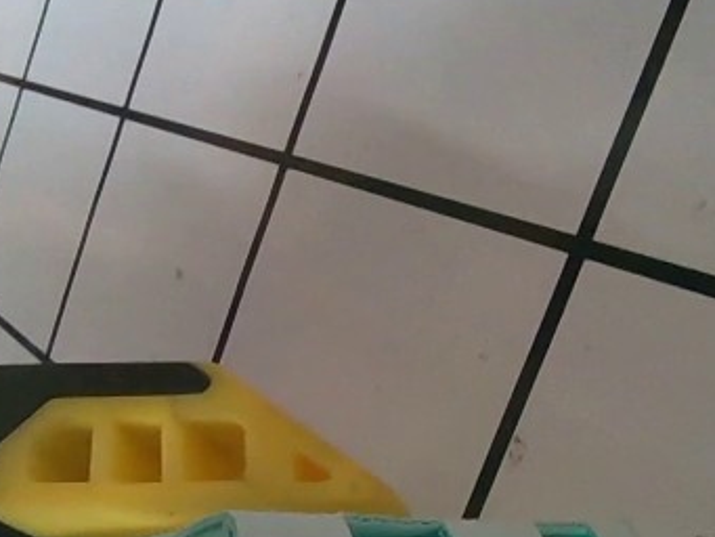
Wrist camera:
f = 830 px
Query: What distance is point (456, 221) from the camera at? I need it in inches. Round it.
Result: 8 inches.
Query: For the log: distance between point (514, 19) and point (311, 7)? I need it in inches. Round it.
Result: 3 inches.
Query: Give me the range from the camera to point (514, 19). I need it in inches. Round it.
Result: 8 inches.
